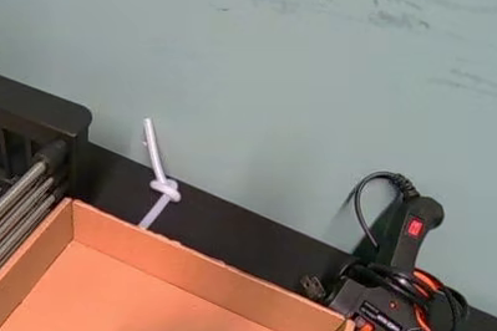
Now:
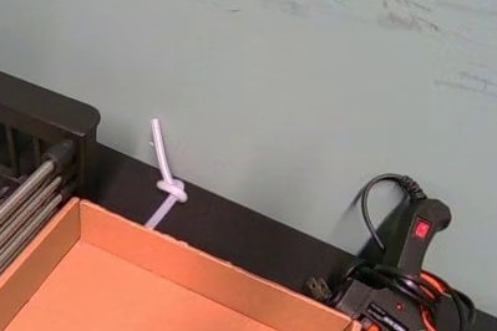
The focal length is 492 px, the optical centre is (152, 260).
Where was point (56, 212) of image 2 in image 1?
[49, 213]
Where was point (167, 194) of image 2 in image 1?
[160, 194]
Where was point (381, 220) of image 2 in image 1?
[375, 219]
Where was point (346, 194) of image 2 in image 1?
[339, 194]
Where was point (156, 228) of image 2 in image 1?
[149, 228]
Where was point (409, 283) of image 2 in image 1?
[402, 281]
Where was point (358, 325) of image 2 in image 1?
[351, 324]
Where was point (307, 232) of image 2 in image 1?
[300, 230]
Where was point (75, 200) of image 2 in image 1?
[67, 201]
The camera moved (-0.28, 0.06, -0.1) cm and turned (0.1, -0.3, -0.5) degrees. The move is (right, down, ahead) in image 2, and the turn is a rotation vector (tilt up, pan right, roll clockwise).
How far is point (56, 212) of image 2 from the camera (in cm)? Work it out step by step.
Match in image 1: (49, 213)
Lens distortion: small
With the camera's turn undone = (49, 213) rotated by (-0.1, 0.3, 0.5) degrees = (52, 213)
Disparity in x = 52 - 56 = -4 px, too small to triangulate
Estimated depth: about 33.2 cm
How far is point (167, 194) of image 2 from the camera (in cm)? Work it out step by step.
Match in image 1: (160, 194)
Lens distortion: small
With the camera's turn undone = (160, 194) rotated by (-0.1, 0.3, 0.5) degrees = (163, 195)
Disparity in x = 163 - 167 = -4 px, too small to triangulate
Estimated depth: about 40.3 cm
